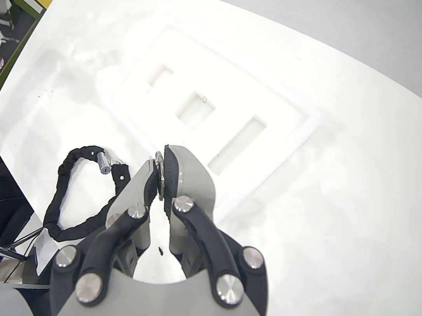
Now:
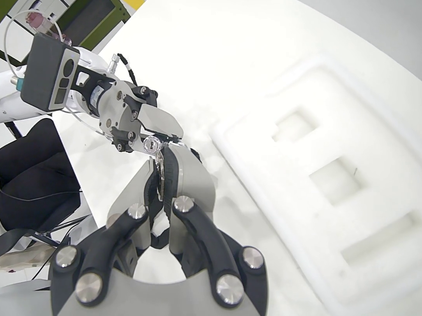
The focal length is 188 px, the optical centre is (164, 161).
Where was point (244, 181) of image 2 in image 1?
[130, 131]
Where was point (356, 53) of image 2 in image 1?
[206, 10]
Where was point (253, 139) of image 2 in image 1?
[132, 97]
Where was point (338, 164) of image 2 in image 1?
[194, 98]
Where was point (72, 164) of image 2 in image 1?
[9, 169]
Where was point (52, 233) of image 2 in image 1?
[17, 247]
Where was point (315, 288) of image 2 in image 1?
hidden
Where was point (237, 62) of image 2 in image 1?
[121, 41]
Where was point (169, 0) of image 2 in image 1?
[66, 3]
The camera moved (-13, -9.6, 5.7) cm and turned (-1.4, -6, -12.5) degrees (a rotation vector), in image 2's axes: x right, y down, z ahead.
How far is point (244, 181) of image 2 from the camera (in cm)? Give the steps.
Same point in image 1: (130, 131)
Lens distortion: small
With the camera's turn undone = (130, 131) rotated by (1.4, 6, 12.5) degrees = (157, 122)
Disparity in x = 157 - 244 = -87 px
Pixels from centre = 157 - 164 = -7 px
Depth = (focal length * move right - pixels from centre * move ahead) / disparity = (188 * (-13) - (-7) * 5.7) / (-87) = (-2444 - (-39.9)) / (-87) = -2404.1 / (-87) = 27.6 cm
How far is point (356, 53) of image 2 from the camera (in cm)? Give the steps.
Same point in image 1: (206, 10)
Lens distortion: too large to triangulate
Depth by eye: about 26.1 cm
